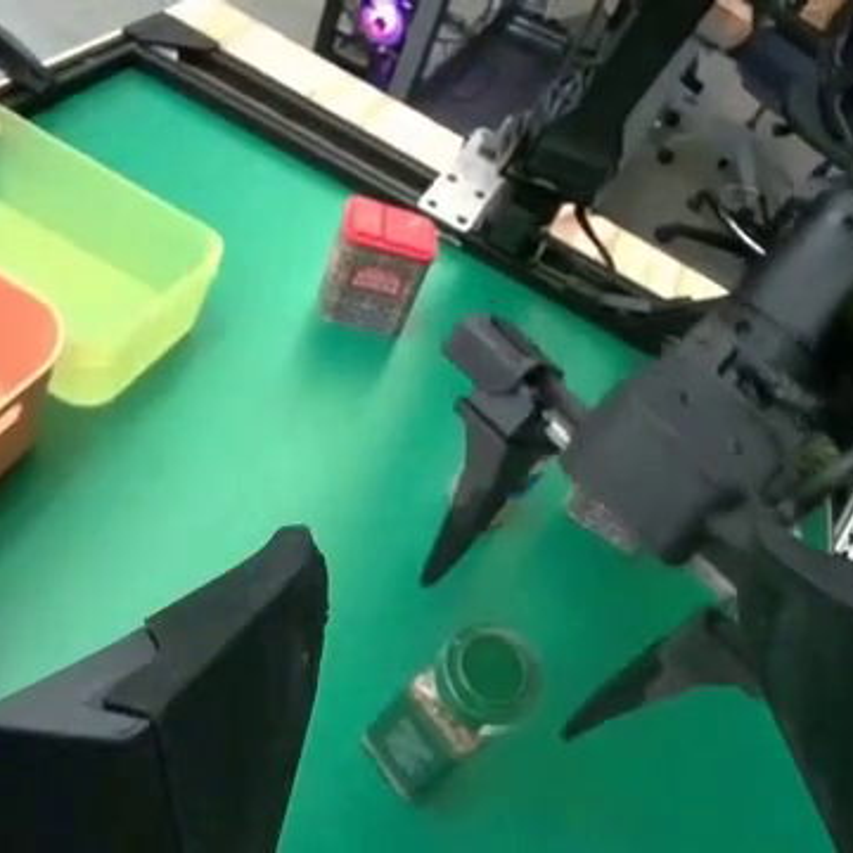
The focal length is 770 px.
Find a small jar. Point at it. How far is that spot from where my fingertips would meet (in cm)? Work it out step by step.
Where the fingertips would meet: at (530, 568), depth ≈ 11.0 cm
Small jar: at (470, 695), depth ≈ 31.0 cm
Ahead = object depth - fingertip depth = 31.0 - 11.0 = 20.0 cm
Right of the fingertips ≈ -0.6 cm
Down from the fingertips ≈ 8.7 cm
Straight-line distance = sqrt(ahead^2 + right^2 + down^2) = sqrt(20.0^2 + (-0.6)^2 + 8.7^2) = 21.8 cm
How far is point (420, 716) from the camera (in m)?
0.34
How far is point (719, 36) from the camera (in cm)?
172.8
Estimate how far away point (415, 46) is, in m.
1.89
